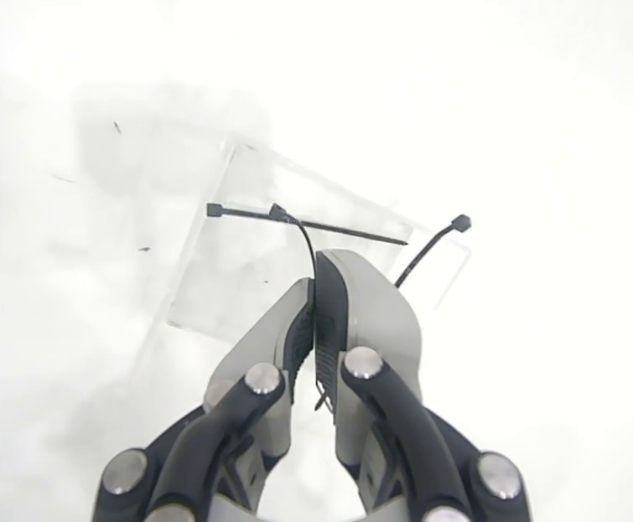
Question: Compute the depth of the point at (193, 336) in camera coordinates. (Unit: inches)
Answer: 6.7

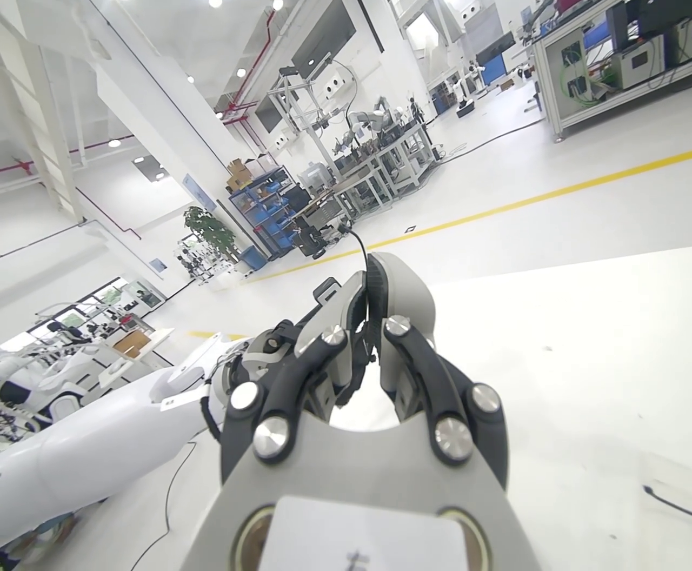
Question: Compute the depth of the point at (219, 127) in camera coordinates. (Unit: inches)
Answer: 169.3

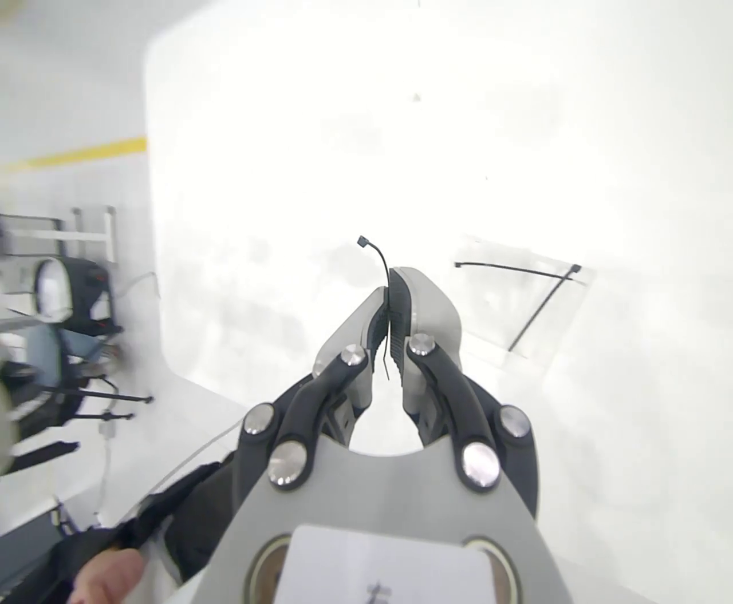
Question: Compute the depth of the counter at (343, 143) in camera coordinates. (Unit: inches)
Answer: 11.3

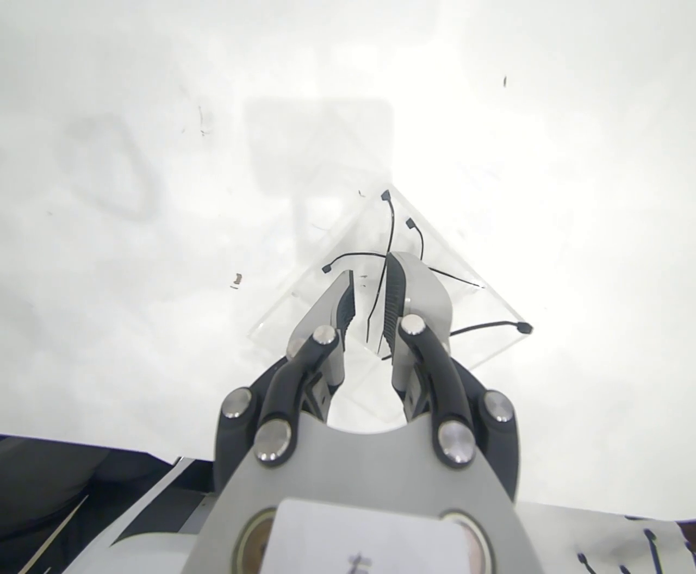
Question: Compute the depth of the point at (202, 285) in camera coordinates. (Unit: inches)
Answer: 5.8

